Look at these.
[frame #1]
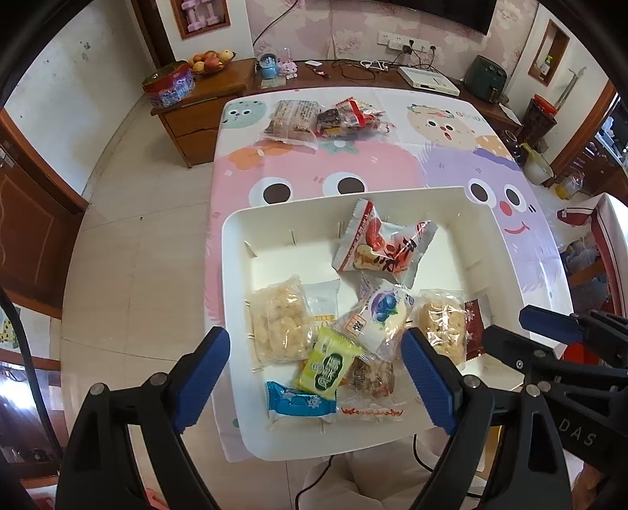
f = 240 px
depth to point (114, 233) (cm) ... 110.0
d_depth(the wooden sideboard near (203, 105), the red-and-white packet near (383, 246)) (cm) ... 60.2
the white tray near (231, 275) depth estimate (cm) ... 23.2
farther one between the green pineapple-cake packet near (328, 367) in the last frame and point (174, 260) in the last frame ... point (174, 260) in the last frame
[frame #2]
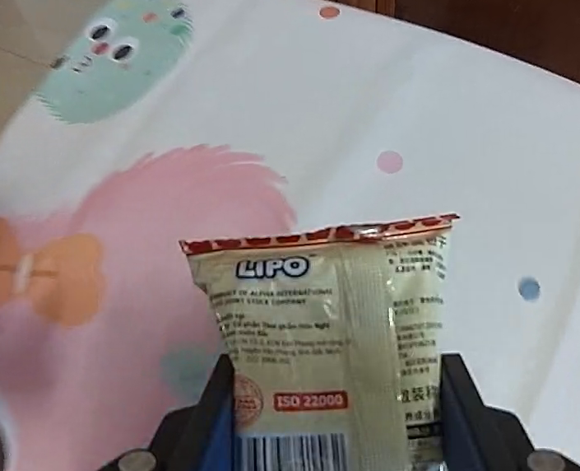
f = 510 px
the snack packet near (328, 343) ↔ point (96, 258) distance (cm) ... 16.6
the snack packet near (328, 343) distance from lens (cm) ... 11.3
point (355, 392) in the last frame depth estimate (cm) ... 11.0
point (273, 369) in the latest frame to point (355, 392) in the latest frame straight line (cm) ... 2.0
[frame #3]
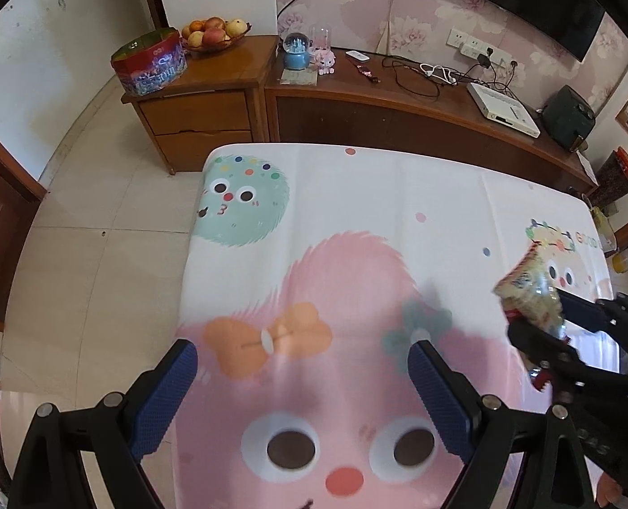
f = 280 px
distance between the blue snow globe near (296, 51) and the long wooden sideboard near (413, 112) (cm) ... 47.1
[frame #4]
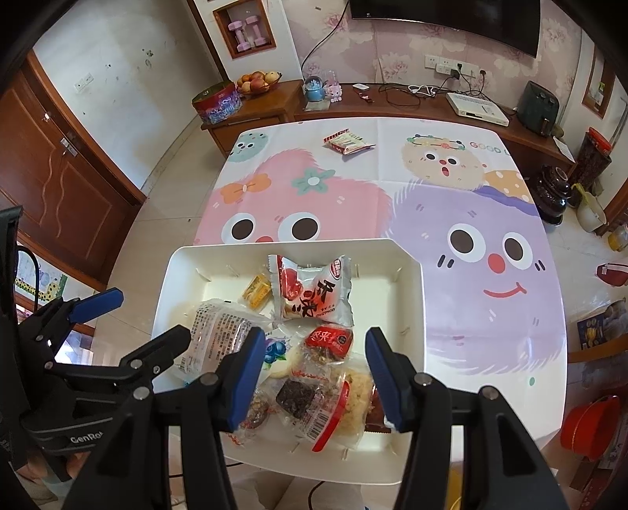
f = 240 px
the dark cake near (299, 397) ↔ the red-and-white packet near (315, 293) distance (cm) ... 11.6
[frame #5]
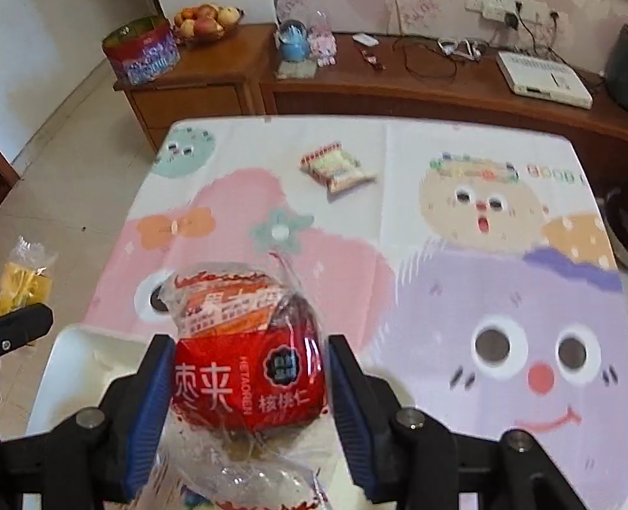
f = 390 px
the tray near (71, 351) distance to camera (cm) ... 30.4
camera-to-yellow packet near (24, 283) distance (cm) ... 16.2
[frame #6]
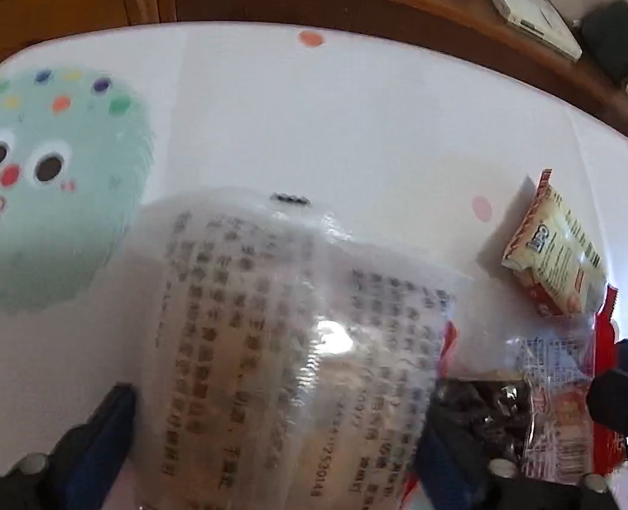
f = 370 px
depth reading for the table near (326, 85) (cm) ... 14.9
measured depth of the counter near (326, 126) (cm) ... 14.3
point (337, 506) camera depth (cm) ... 7.4
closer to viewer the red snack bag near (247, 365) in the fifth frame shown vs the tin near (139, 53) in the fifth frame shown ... red snack bag
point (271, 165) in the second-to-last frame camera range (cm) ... 50.9
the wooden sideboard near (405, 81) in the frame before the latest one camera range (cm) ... 111.5
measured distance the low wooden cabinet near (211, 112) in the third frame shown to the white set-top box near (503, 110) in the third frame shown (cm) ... 113.7
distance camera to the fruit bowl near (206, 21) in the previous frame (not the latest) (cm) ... 106.8
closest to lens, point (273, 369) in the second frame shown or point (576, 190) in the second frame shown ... point (273, 369) in the second frame shown
